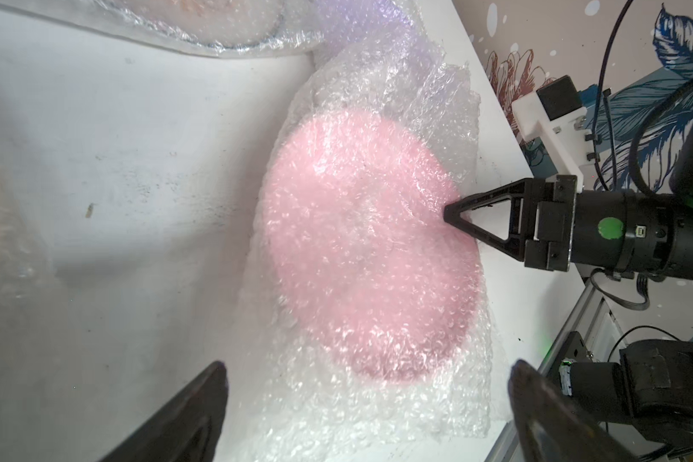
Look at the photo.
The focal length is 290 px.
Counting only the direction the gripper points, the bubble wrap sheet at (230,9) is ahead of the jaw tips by 23.7 centimeters.
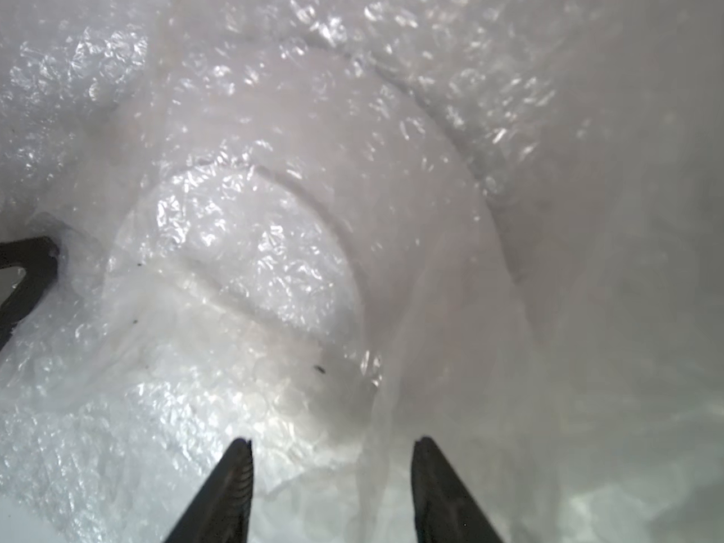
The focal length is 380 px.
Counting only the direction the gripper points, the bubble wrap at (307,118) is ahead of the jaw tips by 6.9 centimeters.
